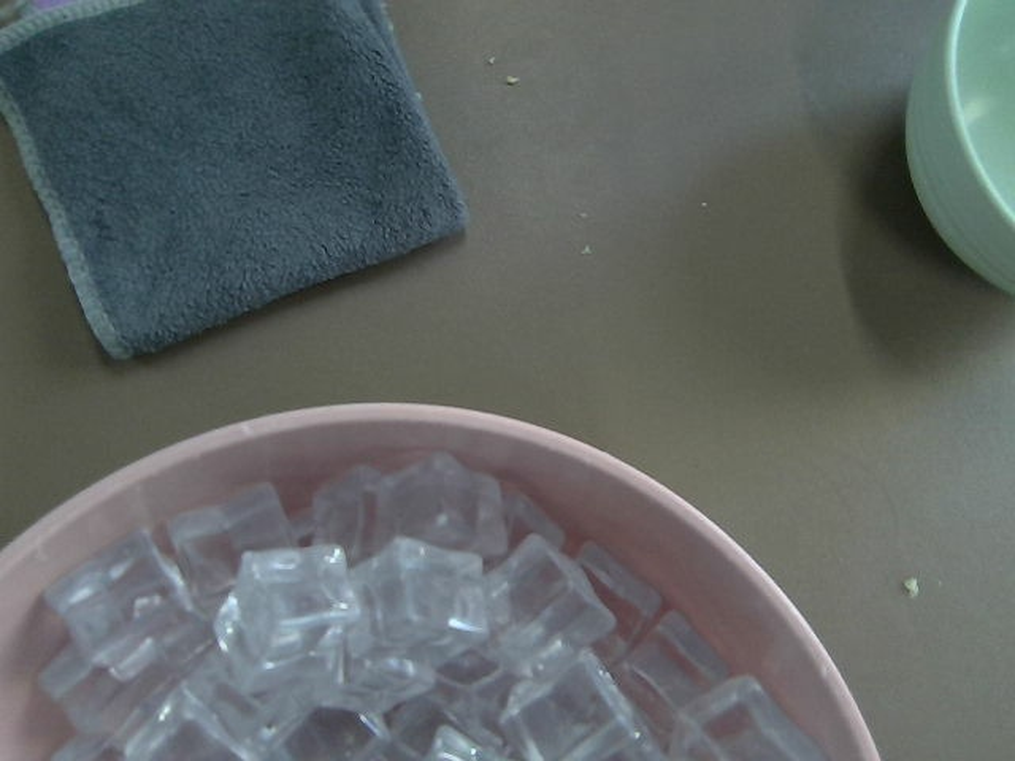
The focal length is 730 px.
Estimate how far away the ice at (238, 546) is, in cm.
15.1
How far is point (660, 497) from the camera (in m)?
0.144
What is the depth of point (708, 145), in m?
0.270
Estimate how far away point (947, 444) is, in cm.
26.0
